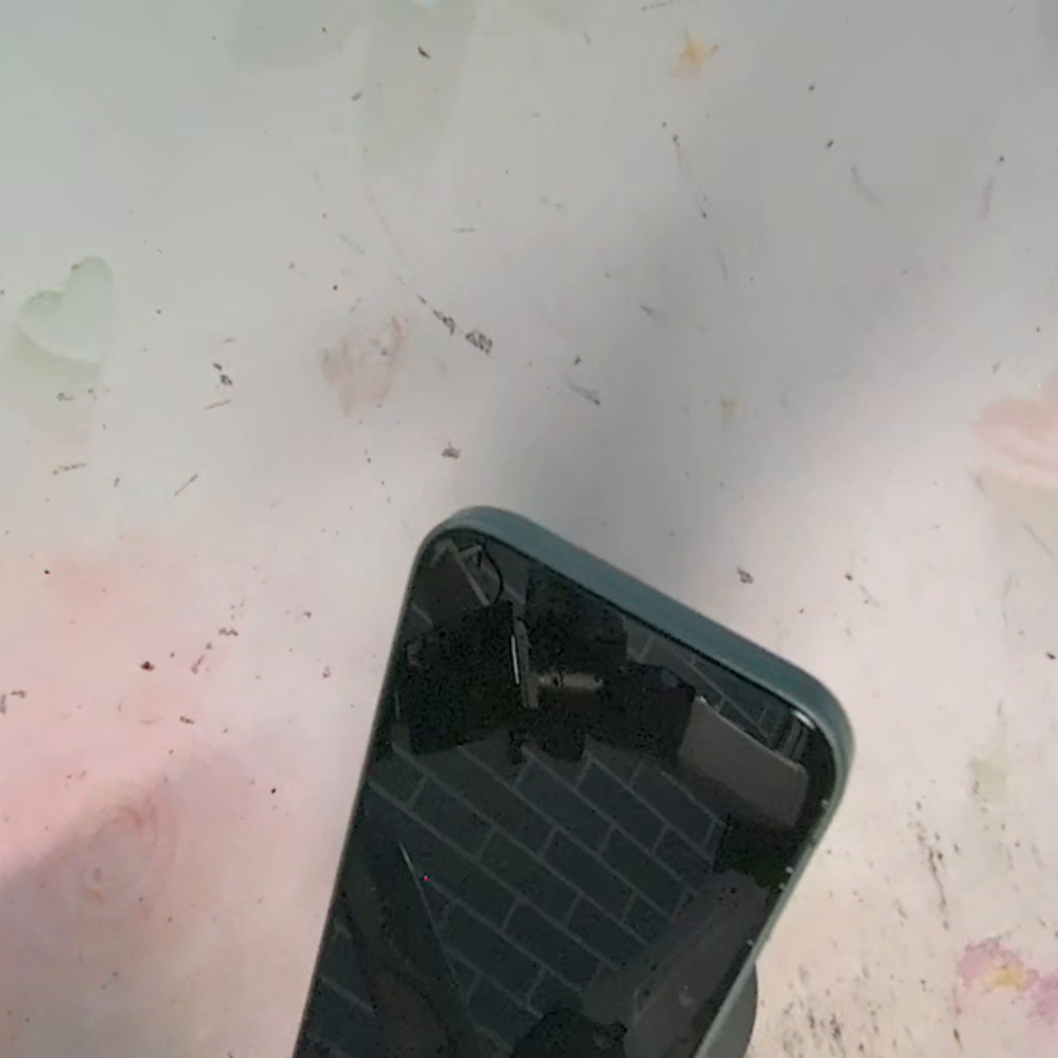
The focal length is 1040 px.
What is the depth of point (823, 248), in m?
0.29
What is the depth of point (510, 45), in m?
0.32
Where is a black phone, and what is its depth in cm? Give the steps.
Pixel: (604, 764)
Edge pixels: (343, 848), (734, 999)
Size in the image = √((734 − 343)² + (999 − 848)²) = 419 px
Actual size ≈ 6.8 cm
Distance = focal length × actual size / size in the image = 1040 × 6.8 / 419 = 16.9 cm
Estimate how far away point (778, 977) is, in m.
0.26
